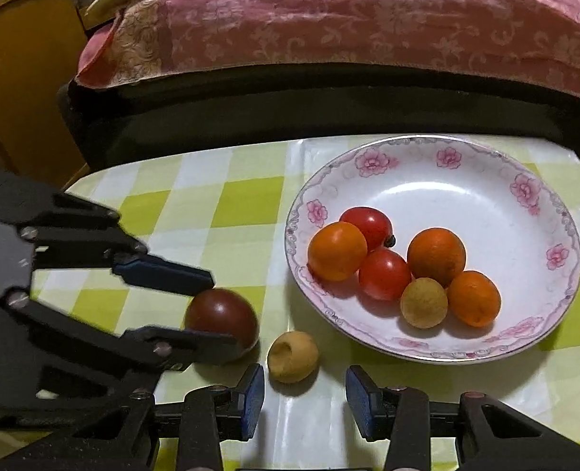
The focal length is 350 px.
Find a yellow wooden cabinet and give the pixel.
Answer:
(13, 81)

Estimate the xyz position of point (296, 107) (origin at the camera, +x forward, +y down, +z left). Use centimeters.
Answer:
(32.7, -12.5, -0.5)

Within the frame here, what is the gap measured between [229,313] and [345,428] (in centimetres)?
8.4

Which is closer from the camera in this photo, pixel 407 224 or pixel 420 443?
pixel 420 443

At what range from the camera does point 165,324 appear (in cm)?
22.4

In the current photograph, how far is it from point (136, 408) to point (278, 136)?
31.2 centimetres

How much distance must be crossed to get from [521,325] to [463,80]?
0.225 m

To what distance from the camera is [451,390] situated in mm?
156

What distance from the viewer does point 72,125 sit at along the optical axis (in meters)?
0.387

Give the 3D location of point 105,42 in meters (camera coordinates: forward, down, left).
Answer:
(0.327, -0.233, 0.213)

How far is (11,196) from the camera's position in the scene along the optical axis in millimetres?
134

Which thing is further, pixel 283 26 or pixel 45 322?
pixel 283 26

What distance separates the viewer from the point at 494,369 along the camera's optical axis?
156 mm

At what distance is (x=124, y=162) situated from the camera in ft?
1.380

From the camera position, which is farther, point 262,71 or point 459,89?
point 262,71

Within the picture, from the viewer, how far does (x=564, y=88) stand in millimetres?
229

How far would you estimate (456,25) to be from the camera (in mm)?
241

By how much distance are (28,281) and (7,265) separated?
13 mm
